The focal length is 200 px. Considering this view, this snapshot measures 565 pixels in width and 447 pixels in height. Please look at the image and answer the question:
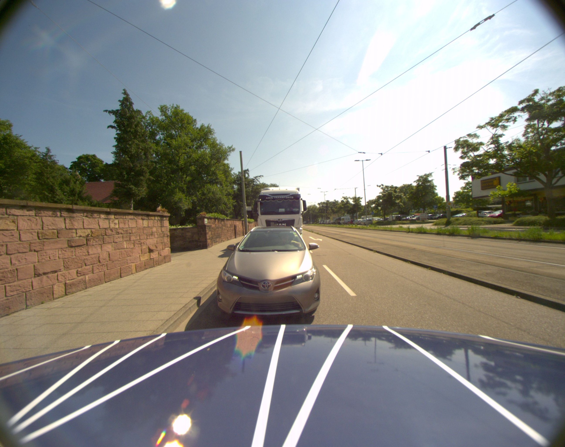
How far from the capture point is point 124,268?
19.0 ft

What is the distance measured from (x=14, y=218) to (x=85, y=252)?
1.41m

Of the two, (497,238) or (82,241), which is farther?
(497,238)

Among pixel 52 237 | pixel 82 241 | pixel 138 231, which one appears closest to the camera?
pixel 52 237

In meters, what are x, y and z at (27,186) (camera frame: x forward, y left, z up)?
(25.01, 32.23, 4.95)

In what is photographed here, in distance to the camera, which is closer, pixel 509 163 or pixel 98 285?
pixel 98 285

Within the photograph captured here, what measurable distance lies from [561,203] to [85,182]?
5197 centimetres

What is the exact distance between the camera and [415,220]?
1691 inches

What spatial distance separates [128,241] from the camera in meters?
5.99

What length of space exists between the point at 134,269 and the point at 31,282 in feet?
8.22

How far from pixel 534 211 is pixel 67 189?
5223 centimetres

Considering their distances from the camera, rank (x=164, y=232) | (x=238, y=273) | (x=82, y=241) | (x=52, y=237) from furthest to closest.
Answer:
(x=164, y=232), (x=82, y=241), (x=52, y=237), (x=238, y=273)

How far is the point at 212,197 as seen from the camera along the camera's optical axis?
2868cm

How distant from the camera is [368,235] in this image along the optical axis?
18.7 m

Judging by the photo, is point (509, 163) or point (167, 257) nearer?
point (167, 257)

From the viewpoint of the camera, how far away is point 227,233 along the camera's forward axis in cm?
1767

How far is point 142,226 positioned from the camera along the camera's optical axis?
661 centimetres

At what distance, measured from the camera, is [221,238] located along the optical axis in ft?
52.2

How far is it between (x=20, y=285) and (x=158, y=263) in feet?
12.7

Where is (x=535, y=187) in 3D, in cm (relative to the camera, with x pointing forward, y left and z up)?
(2244, -2847, 434)

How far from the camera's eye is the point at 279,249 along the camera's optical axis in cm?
496

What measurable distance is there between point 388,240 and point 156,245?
46.1ft

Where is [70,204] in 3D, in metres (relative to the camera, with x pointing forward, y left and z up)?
(18.64, 20.06, 1.97)
